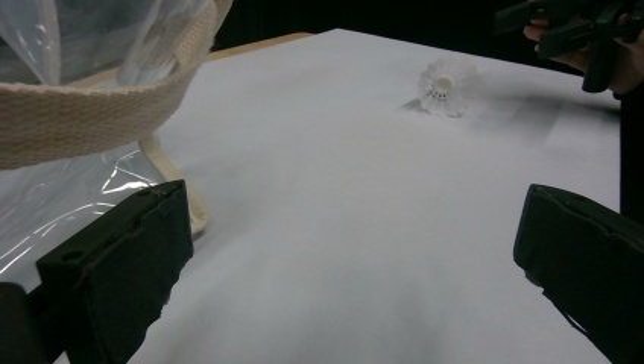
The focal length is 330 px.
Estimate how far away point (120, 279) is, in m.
0.062
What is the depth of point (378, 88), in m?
0.423
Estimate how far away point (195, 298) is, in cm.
16.5
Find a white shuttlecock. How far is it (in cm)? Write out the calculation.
Location: (450, 79)
Edge pixels: (448, 58), (448, 116)
Apparent span = 116 - 58 = 58 px
True span ≈ 6.3 cm
Depth = focal length × true span / apparent span = 330 × 6.3 / 58 = 35.8 cm
